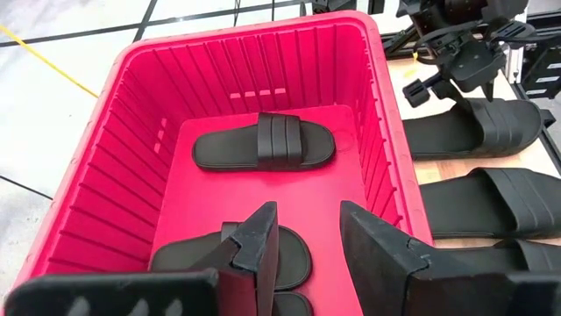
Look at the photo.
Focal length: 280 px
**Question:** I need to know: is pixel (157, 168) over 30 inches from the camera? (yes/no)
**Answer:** no

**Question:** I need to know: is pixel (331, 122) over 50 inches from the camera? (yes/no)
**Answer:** no

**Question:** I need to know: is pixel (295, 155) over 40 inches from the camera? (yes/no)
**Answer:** no

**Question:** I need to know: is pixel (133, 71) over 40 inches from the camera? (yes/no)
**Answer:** no

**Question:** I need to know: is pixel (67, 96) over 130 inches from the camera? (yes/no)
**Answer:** no

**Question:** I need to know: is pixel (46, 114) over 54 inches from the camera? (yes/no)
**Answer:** yes

